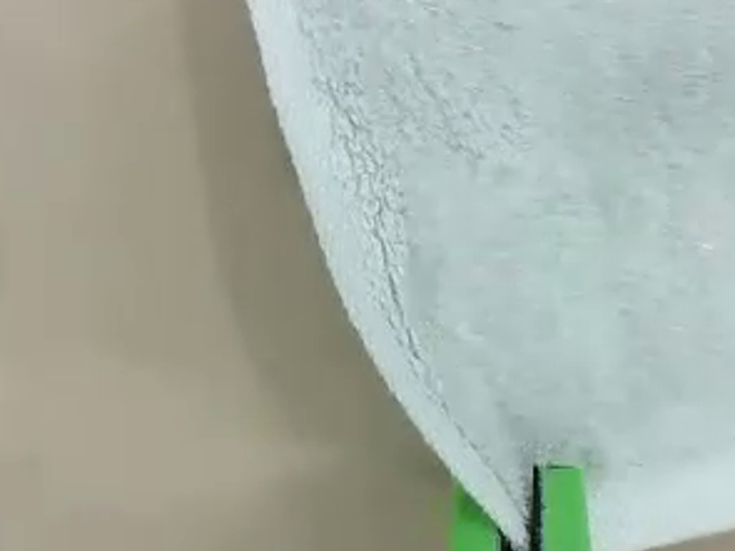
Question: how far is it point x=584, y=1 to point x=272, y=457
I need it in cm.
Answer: About 10.4 centimeters apart.

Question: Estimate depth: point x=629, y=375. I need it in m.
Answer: 0.149 meters from the camera.

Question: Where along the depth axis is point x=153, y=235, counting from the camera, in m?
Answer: About 0.165 meters from the camera.

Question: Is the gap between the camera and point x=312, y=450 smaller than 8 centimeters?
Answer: No

